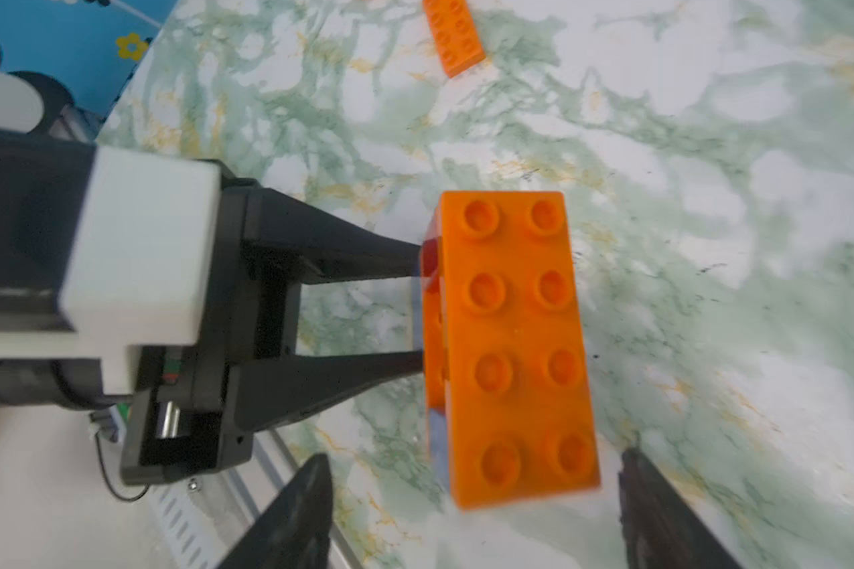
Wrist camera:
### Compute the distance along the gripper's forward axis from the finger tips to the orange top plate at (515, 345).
0.010 m.

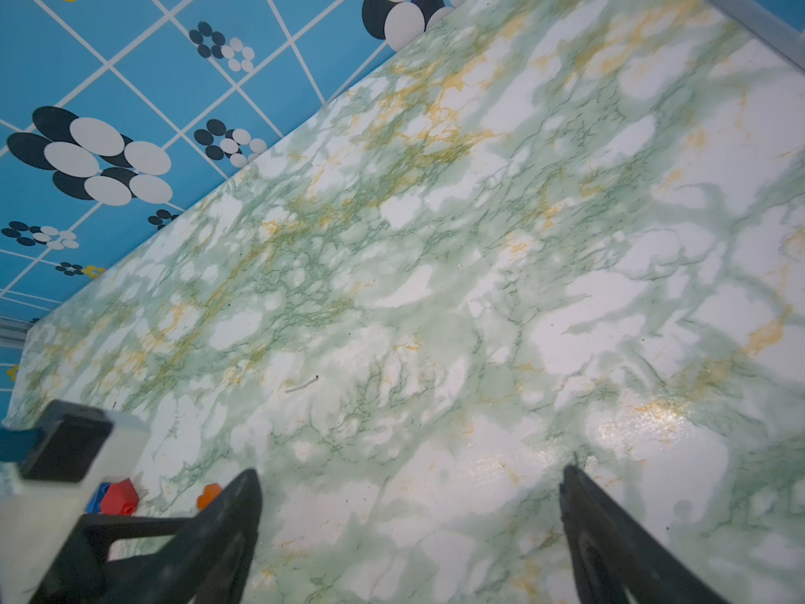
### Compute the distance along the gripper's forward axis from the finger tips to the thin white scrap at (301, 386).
0.196 m.

